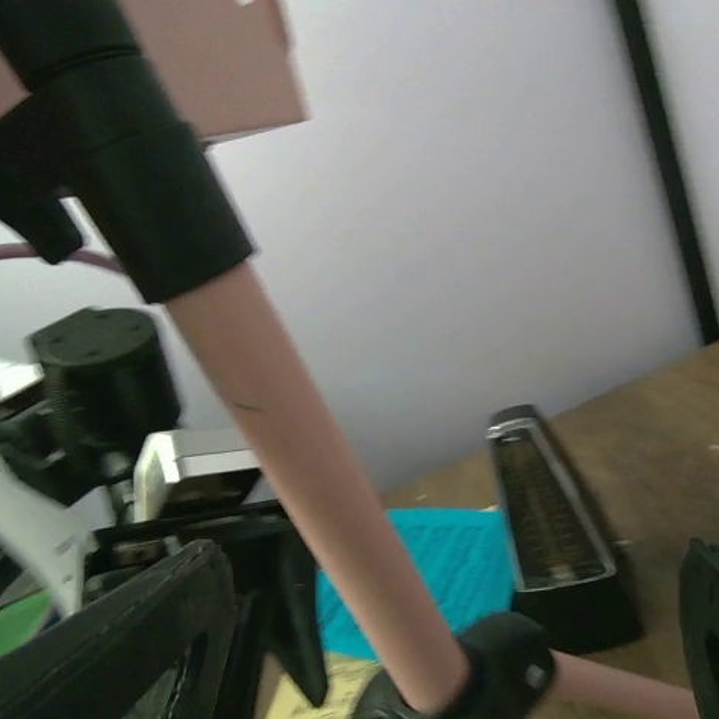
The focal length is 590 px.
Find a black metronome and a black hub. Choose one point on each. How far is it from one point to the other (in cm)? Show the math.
Black metronome: pixel (550, 516), depth ≈ 46.5 cm
Black hub: pixel (489, 672), depth ≈ 15.8 cm
Offset across the image ≈ 7.9 cm
Depth offset = 46.5 - 15.8 = 30.7 cm
Distance = √(offset across the image² + depth offset²) = √(7.9² + 30.7²) = 31.7 cm
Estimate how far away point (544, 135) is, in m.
0.788
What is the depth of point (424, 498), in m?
0.782
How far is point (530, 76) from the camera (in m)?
0.761
